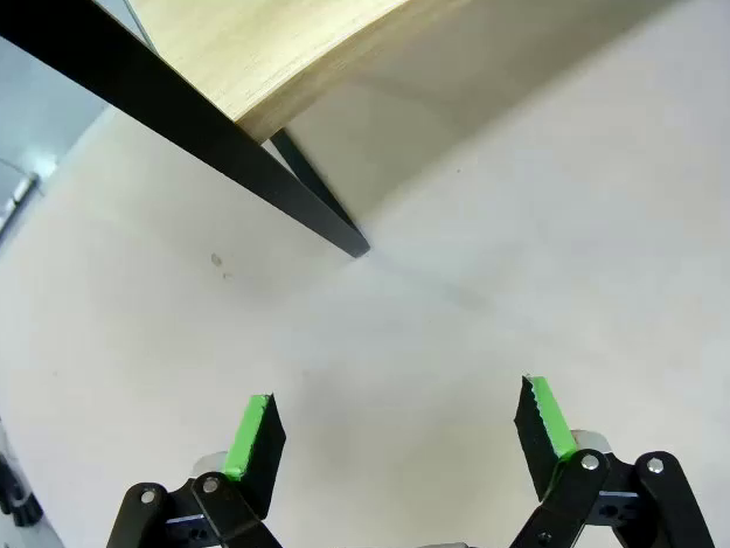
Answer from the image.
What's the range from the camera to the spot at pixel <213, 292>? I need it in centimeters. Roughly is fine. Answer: 26 centimeters from the camera.
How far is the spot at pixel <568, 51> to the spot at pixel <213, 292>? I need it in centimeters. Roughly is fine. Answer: My estimate is 29 centimeters.
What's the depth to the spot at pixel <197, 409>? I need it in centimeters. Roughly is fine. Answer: Its depth is about 25 centimeters.
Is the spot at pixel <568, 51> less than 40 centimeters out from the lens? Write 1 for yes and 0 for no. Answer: 1
